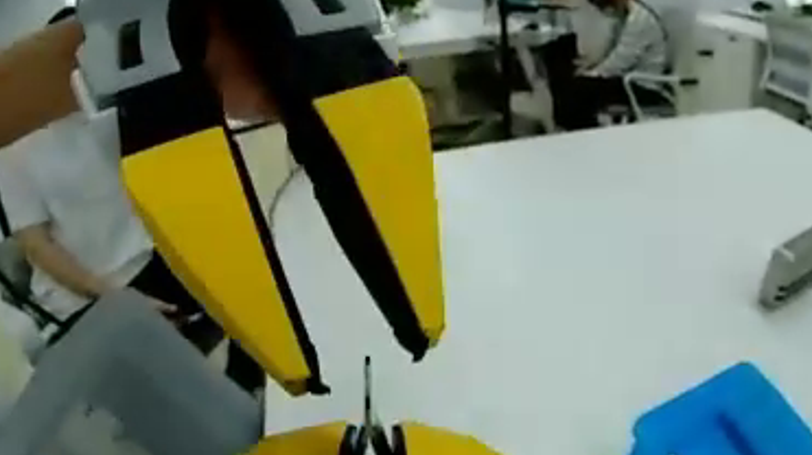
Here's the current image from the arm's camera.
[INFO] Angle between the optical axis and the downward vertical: 59 degrees
